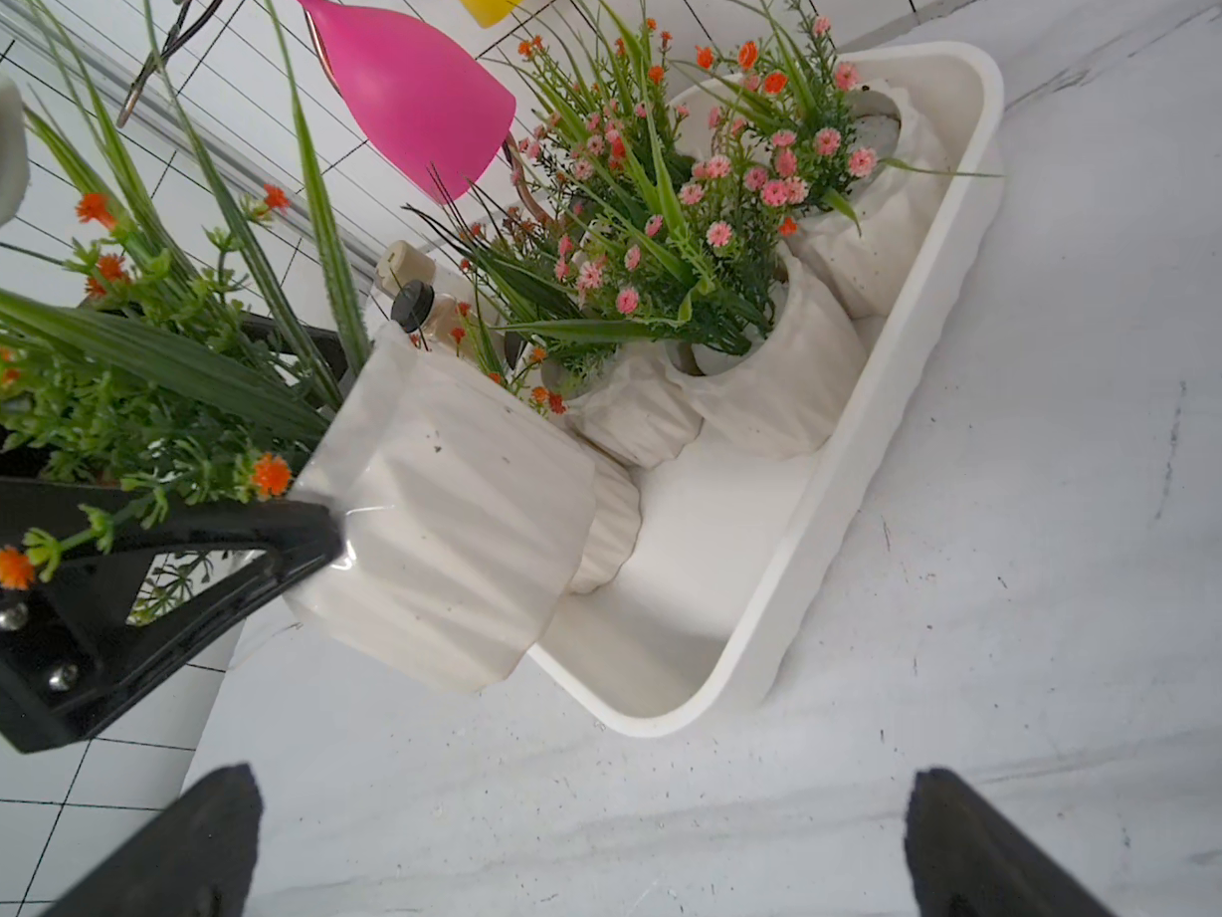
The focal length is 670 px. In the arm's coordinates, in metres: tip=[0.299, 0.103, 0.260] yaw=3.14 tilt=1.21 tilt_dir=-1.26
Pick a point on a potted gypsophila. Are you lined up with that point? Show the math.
Potted gypsophila: pixel (448, 541)
Where the gripper would land, going straight down: (1002, 899)
Gap right in the image ≈ -0.070 m
Gap up in the image ≈ 0.071 m
Image right, in the arm's axes = (cos(yaw), sin(yaw)) = (cos(3.14), sin(3.14)) = (-1.000, 0.002)
Image up, in the arm's axes = (-sin(yaw), cos(yaw)) = (-0.002, -1.000)
Move = gap right × image right + gap up × image up = -0.070 × (-1.000, 0.002) + 0.071 × (-0.002, -1.000) = (0.070, -0.071) m
New position = tip + move = (0.299, 0.103) + (0.070, -0.071) = (0.369, 0.032) m
Distance to move = √(0.070² + (-0.071)²) = 0.100 m
Lined up (within 0.02 m)? 0.100 ≥ 0.02, so no
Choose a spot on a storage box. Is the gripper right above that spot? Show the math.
Storage box: pixel (724, 572)
Where the gripper would land, going straight down: (1002, 899)
Gap right in the image ≈ -0.094 m
Gap up in the image ≈ 0.147 m
Image right, in the arm's axes = (cos(yaw), sin(yaw)) = (cos(3.14), sin(3.14)) = (-1.000, 0.002)
Image up, in the arm's axes = (-sin(yaw), cos(yaw)) = (-0.002, -1.000)
Move = gap right × image right + gap up × image up = -0.094 × (-1.000, 0.002) + 0.147 × (-0.002, -1.000) = (0.094, -0.147) m
New position = tip + move = (0.299, 0.103) + (0.094, -0.147) = (0.393, -0.044) m
Distance to move = √(0.094² + (-0.147)²) = 0.174 m
Lined up (within 0.02 m)? 0.174 ≥ 0.02, so no
